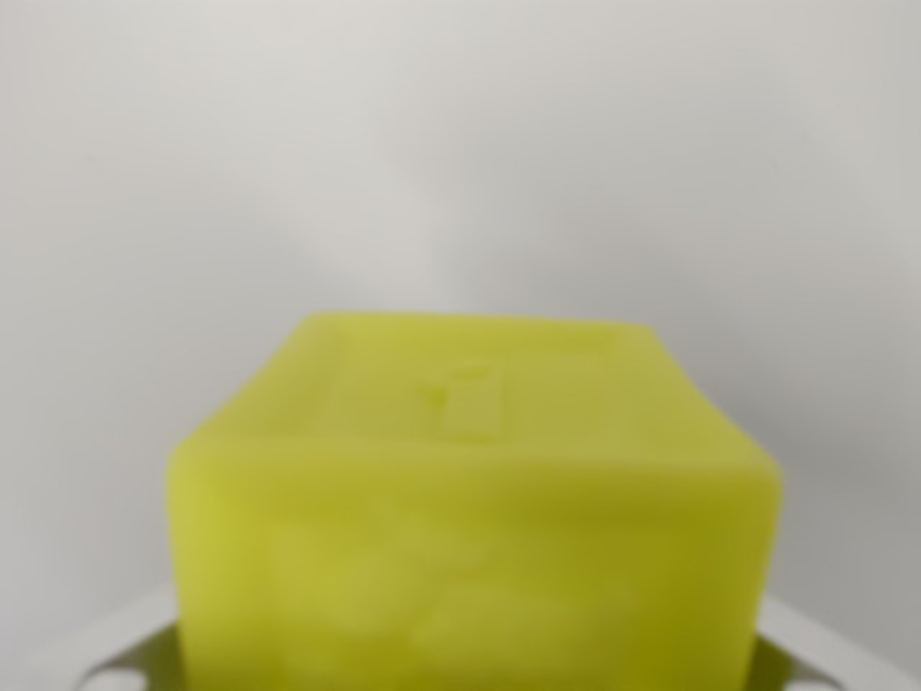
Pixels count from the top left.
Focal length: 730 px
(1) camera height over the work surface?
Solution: It's 21.9 cm up.
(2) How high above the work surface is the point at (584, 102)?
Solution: It's 0.0 cm up.
